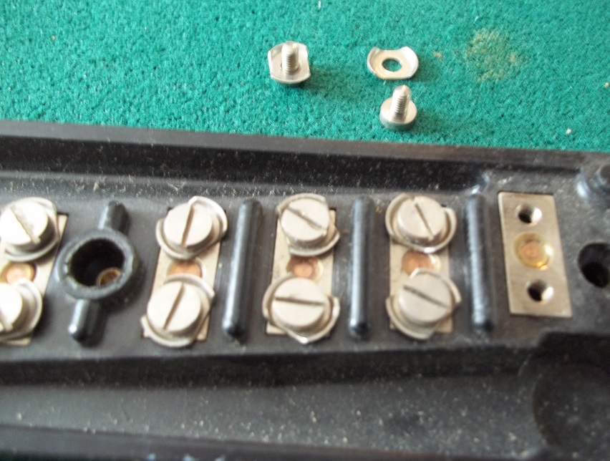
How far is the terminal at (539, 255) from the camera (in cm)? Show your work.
Opposite edges: (528, 193), (541, 316)
True span ≈ 2.2 cm
Span in the image = √((541 − 528)² + (316 − 193)²) = 124 px
Focal length ≈ 570 px
Distance = focal length × true span / span in the image = 570 × 2.2 / 124 = 10.1 cm
